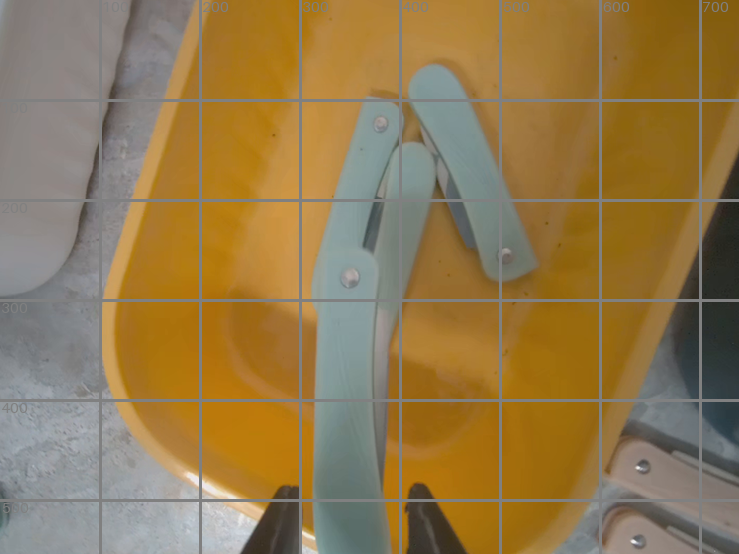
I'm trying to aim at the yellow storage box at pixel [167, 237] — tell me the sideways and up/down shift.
left: 7.4cm, up: 4.5cm
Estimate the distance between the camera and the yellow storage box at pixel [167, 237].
approx. 13.9cm
